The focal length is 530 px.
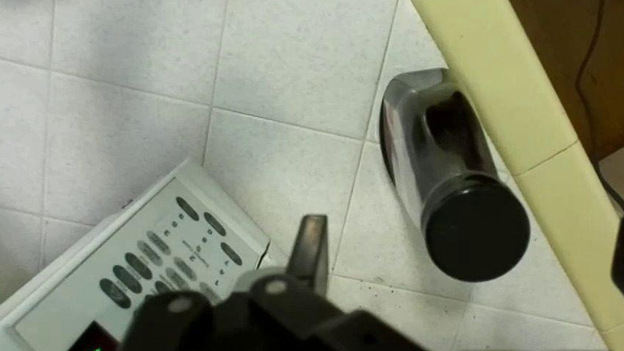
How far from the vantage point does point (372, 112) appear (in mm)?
370

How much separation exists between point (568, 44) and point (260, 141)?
101.0cm

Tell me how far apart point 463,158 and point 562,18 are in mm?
1086

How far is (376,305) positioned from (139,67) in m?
0.245

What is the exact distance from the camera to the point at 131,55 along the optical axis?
372mm

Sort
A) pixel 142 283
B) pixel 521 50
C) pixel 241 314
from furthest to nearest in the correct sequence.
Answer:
pixel 521 50 → pixel 142 283 → pixel 241 314

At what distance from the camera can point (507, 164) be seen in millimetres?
372

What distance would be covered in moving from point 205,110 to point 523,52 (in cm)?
22.0

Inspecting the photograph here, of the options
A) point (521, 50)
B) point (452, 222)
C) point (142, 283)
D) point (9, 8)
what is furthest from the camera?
point (9, 8)

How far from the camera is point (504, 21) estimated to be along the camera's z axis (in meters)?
0.342

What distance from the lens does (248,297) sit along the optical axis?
0.374ft

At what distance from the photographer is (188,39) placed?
0.366m

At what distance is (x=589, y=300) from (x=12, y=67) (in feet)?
1.473

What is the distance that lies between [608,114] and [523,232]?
1182 mm

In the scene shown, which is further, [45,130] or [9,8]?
[45,130]

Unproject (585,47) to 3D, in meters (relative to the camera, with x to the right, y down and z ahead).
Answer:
(0.610, -0.286, 1.142)

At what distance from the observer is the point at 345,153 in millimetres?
381

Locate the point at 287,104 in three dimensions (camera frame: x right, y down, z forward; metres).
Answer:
(-0.016, -0.049, 0.373)

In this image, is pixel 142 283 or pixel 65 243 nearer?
pixel 142 283

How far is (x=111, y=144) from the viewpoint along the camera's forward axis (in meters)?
0.393

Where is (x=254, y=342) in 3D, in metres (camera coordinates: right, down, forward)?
(-0.012, 0.035, 0.115)

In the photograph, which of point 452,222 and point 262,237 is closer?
point 452,222

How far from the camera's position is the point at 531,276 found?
0.399 meters
